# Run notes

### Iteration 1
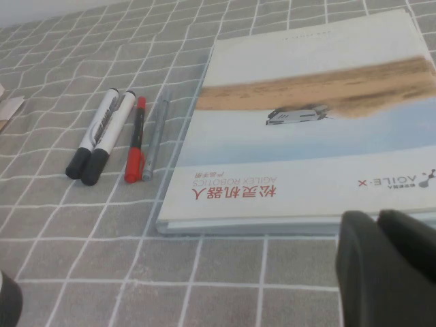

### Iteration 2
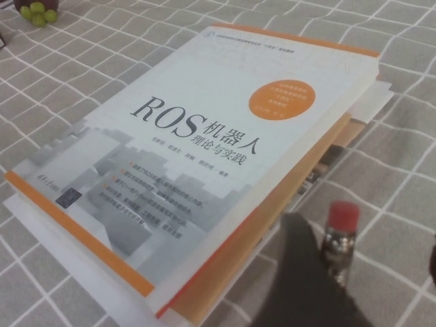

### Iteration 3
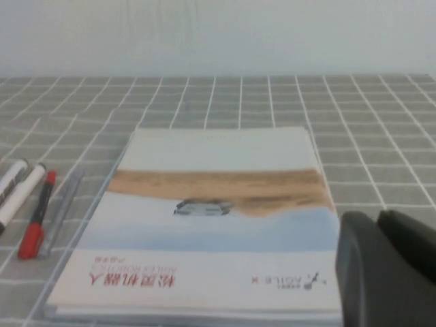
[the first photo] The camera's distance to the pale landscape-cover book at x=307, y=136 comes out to 34.6 cm.
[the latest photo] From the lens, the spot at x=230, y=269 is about 32.5 cm away.
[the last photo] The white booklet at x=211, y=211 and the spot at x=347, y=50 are 49.3 cm apart.
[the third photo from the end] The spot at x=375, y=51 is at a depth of 42.4 cm.
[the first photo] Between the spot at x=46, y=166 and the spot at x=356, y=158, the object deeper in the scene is the spot at x=46, y=166.
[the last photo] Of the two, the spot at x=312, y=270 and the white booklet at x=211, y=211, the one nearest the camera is the spot at x=312, y=270.
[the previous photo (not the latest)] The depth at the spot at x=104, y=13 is 62.2 cm.
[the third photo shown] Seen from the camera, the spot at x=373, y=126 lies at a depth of 57.7 cm.
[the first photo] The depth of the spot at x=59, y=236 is 34.3 cm.
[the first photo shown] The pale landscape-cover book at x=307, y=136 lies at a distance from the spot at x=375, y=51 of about 14.9 cm.
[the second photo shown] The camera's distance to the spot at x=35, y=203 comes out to 29.8 cm.
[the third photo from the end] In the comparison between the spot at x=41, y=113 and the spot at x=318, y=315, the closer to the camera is the spot at x=318, y=315.
